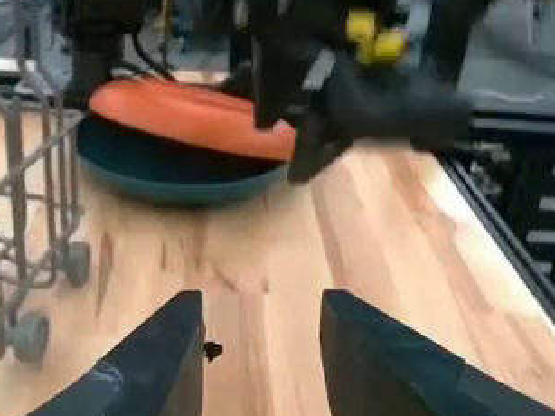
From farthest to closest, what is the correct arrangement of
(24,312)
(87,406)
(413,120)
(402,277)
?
(402,277)
(24,312)
(413,120)
(87,406)

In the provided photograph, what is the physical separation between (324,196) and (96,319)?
24.5cm

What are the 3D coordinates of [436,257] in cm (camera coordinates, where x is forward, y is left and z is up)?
(45.2, -11.7, -3.7)

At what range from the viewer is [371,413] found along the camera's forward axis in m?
0.086

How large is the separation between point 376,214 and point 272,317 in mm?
174

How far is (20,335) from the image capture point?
0.308 meters

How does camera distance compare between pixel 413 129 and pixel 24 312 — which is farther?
pixel 24 312

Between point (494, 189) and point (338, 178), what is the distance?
9.15 inches

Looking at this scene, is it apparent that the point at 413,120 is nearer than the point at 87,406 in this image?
No

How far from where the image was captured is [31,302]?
13.71 inches

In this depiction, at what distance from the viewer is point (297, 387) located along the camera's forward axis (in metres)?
0.316

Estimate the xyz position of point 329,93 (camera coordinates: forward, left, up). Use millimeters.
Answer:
(243, -20, 47)

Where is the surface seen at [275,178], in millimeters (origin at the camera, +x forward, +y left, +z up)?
(496, 3, 25)

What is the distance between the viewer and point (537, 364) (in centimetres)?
35.8

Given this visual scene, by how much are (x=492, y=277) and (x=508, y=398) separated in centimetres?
39.1

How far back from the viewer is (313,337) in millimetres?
355

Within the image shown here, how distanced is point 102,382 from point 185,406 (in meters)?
0.015

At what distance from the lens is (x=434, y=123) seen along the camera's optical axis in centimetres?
25.0

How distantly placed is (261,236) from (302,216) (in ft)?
0.169

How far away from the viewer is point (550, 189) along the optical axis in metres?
0.691

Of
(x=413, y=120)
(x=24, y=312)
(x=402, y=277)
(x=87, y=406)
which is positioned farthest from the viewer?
(x=402, y=277)

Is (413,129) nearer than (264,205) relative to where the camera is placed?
Yes

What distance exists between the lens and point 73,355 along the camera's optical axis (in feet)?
1.033
